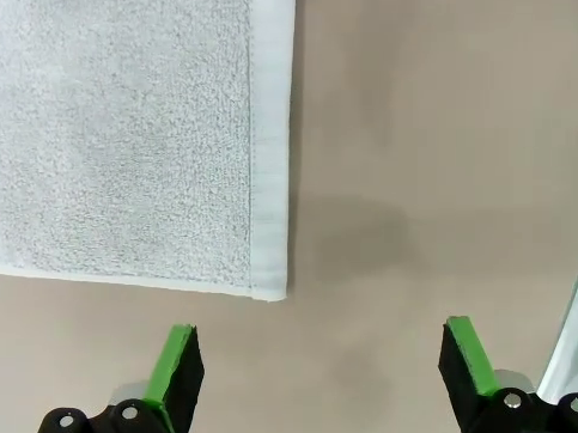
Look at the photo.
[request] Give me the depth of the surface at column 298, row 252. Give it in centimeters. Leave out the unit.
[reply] 19.4
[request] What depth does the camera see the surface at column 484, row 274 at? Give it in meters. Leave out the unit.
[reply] 0.191
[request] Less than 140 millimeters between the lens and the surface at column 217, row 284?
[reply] nope
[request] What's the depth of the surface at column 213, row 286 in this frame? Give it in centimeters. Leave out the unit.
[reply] 20.5
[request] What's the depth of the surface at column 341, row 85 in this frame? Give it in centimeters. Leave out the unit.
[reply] 16.3
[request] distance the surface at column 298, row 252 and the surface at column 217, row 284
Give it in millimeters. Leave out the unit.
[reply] 43
